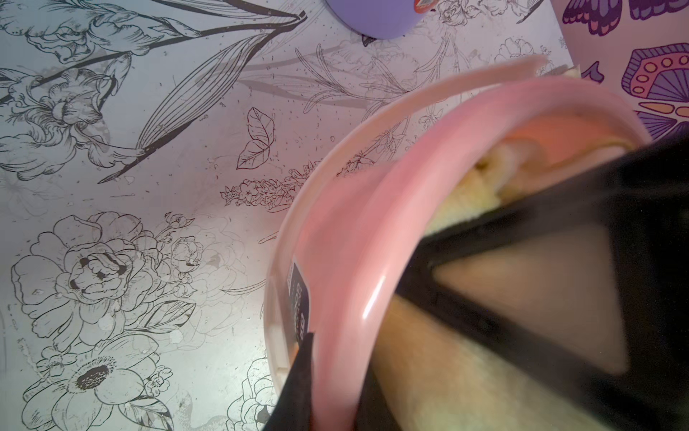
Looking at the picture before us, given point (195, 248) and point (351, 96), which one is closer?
point (195, 248)

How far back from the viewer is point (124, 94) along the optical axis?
0.228m

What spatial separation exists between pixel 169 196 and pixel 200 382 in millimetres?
169

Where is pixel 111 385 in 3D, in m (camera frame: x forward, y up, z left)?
(0.210, -0.143, 0.192)

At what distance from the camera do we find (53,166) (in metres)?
0.209

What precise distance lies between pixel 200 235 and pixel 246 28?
0.216 meters

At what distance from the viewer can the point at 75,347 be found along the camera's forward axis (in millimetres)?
204

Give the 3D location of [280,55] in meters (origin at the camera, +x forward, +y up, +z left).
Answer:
(0.275, 0.166, 0.060)

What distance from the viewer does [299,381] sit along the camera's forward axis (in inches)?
2.75

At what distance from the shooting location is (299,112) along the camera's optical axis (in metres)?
0.277

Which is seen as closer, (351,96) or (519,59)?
(351,96)

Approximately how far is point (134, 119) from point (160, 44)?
77 mm

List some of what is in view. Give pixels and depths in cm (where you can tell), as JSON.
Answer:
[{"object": "lavender bucket", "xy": [373, 19], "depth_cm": 27.9}, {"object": "cloth", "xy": [466, 193]}]

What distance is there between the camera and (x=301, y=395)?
6.6cm

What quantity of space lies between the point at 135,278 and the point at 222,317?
84 millimetres

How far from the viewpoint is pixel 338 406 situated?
0.063 meters

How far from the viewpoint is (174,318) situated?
22.7 cm

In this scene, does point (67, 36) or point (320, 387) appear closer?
point (320, 387)
